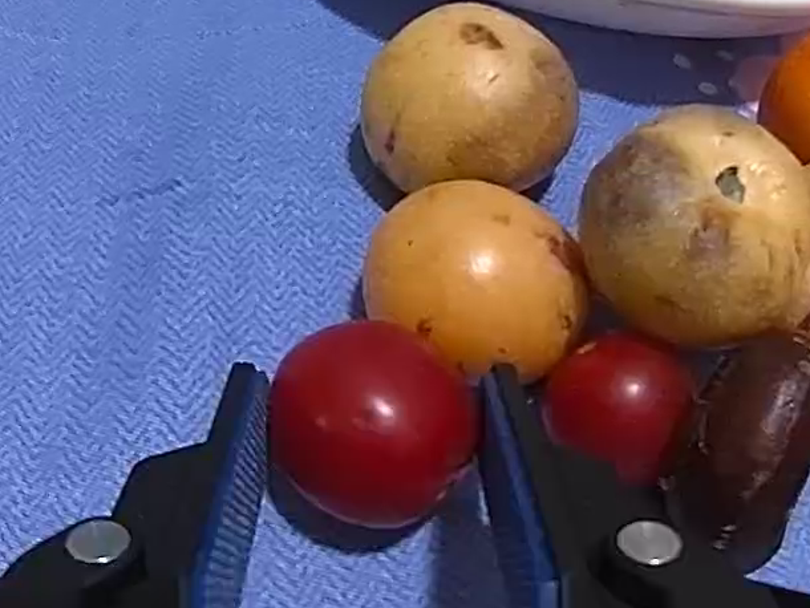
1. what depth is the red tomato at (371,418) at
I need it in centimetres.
Depth: 10.9 cm.
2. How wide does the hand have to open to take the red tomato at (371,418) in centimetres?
3.0 cm wide.
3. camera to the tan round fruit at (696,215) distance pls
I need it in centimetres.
11.8 cm or so.
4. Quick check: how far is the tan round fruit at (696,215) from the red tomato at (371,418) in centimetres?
Close to 5.8 cm.
